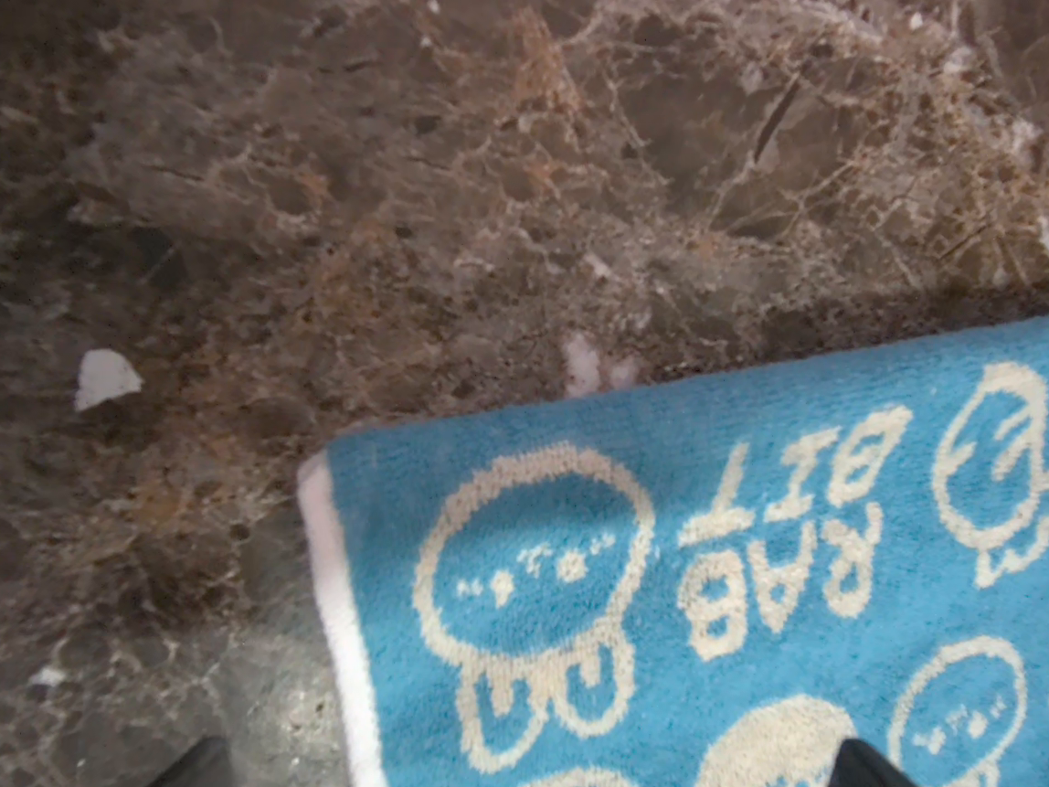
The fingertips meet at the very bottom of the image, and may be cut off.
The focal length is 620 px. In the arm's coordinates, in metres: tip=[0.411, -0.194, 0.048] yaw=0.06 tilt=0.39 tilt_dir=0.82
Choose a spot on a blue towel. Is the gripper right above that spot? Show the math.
Blue towel: at (905, 547)
Going straight down, the gripper lands at: (476, 667)
Gap right in the image ~ 0.106 m
Gap up in the image ~ 0.012 m
Image right, in the arm's axes = (cos(yaw), sin(yaw)) = (cos(0.06), sin(0.06)) = (0.998, 0.060)
Image up, in the arm's axes = (-sin(yaw), cos(yaw)) = (-0.060, 0.998)
Move = gap right * image right + gap up * image up = 0.106 * (0.998, 0.060) + 0.012 * (-0.060, 0.998) = (0.105, 0.018) m
Target = tip + move = (0.411, -0.194) + (0.105, 0.018) = (0.516, -0.176) m
Distance to move = sqrt(0.105**2 + 0.018**2) = 0.107 m
Lined up (within 0.02 m)? 0.107 >= 0.02, so no
